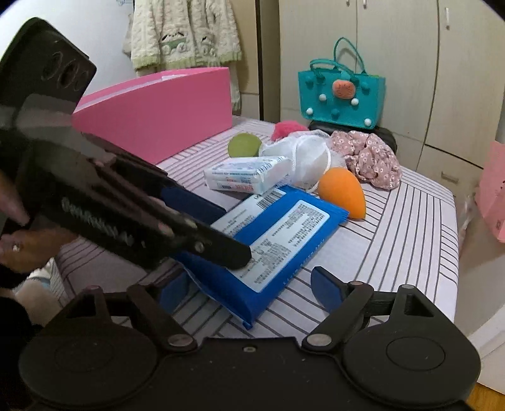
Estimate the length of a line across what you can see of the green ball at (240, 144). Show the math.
Actual size ≈ 3.9 cm
Edges: (227, 145), (261, 144)
Apparent size = √((261 − 227)² + (145 − 144)²) = 34 px
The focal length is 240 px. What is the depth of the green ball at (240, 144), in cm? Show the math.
Depth = focal length × actual size / apparent size = 240 × 3.9 / 34 = 27.5 cm
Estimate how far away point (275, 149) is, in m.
0.228
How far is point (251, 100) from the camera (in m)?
1.231
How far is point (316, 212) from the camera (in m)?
0.188
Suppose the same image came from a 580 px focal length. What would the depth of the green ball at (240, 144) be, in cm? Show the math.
Depth = focal length × actual size / apparent size = 580 × 3.9 / 34 = 66.5 cm
